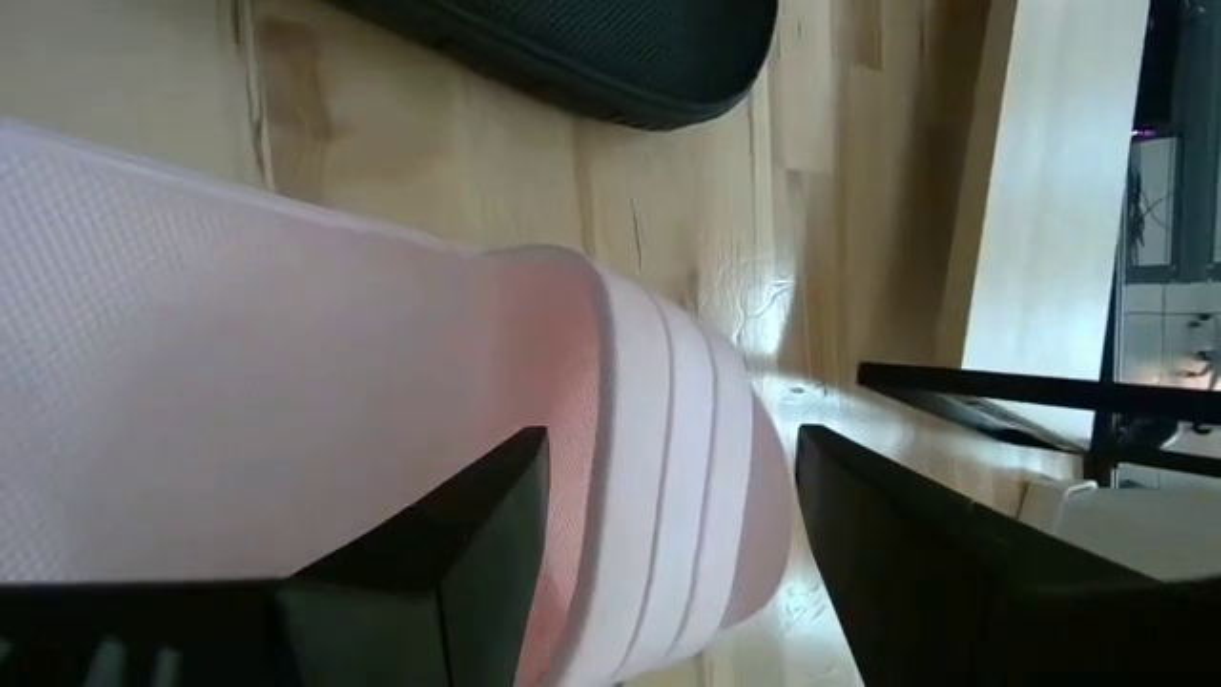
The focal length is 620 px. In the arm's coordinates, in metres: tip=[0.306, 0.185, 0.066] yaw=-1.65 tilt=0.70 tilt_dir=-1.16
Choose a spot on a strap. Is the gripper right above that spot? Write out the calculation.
Strap: at (659, 439)
Spot straight below the gripper: (618, 434)
Gap right in the picture ≈ 0.012 m
Gap up in the picture ≈ -0.003 m
Picture right, in the arm's axes = (cos(yaw), sin(yaw)) = (cos(-1.65), sin(-1.65)) = (-0.079, -0.997)
Picture up, in the arm's axes = (-sin(yaw), cos(yaw)) = (0.997, -0.079)
Move = gap right * picture right + gap up * picture up = 0.012 * (-0.079, -0.997) + (-0.003) * (0.997, -0.079) = (-0.004, -0.012) m
Target = tip + move = (0.306, 0.185) + (-0.004, -0.012) = (0.302, 0.173) m
Length of the move = sqrt((-0.004)^2 + (-0.012)^2) = 0.013 m
Lined up (within 0.02 m)? 0.013 < 0.02, so yes
